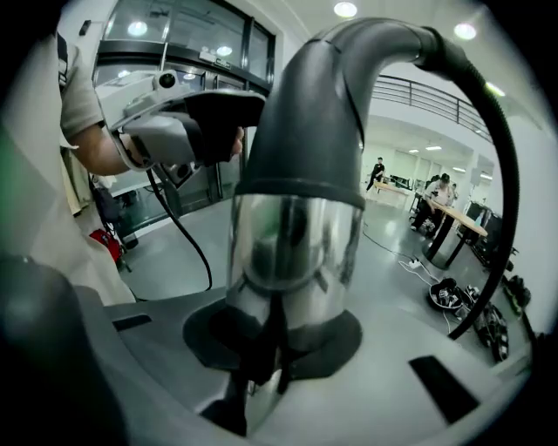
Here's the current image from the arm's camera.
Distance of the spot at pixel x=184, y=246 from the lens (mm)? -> 1387 millimeters.
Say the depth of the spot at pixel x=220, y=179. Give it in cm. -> 243.5 centimeters.
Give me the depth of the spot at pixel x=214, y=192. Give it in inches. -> 96.5 inches.
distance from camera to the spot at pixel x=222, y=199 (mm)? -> 2654 millimeters.
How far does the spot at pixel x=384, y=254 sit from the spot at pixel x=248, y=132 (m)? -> 3.395 meters.
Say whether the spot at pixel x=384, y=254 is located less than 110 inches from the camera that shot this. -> Yes.
